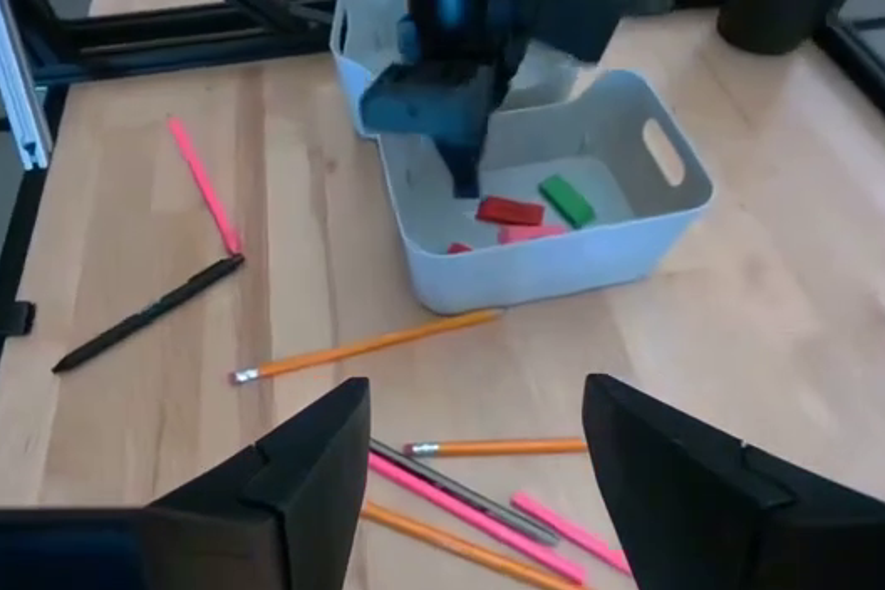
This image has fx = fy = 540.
Query: How far is it, along the gripper's heading, from the fingertips to the red eraser seen at (500, 210)? No need to be exact.
Result: About 0.32 m.
Query: The pink pencil seen at (384, 468) is to the right of the end effector, true? (Y/N)
Result: N.
Query: What is the distance that the fingertips are from the black pen seen at (225, 267)? No need to be exact.
Result: I'd put it at 0.33 m.
Query: am I lined up on the red eraser seen at (500, 210) to within 0.038 m
(Y/N)
Result: N.
Query: Which way is the green eraser seen at (560, 193) from the gripper, left or right?
Result: My answer: right.
Query: How far does the hand have to reach forward to get level with the pink pencil seen at (384, 468)? No need to be exact.
Result: About 0.17 m along the axis.
Query: What's the distance to the green eraser seen at (560, 193) from the camera position? No need to be exact.
Result: I'd say 0.42 m.
